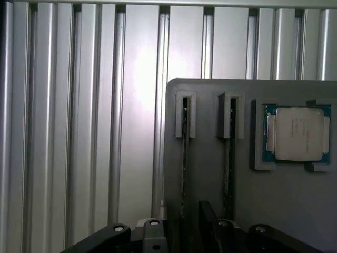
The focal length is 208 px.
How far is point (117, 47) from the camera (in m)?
0.191
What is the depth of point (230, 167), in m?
0.173
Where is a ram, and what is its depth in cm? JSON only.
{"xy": [185, 158], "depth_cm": 17.4}
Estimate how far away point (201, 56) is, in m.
0.186
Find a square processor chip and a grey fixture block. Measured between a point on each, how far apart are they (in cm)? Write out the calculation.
Square processor chip: at (297, 132), depth ≈ 16.2 cm
Grey fixture block: at (210, 132), depth ≈ 17.7 cm
Gap across the image ≈ 6.6 cm
Depth gap = 17.7 - 16.2 = 1.5 cm
Straight-line distance = sqrt(gap across the image^2 + depth gap^2) = sqrt(6.6^2 + 1.5^2) = 6.8 cm
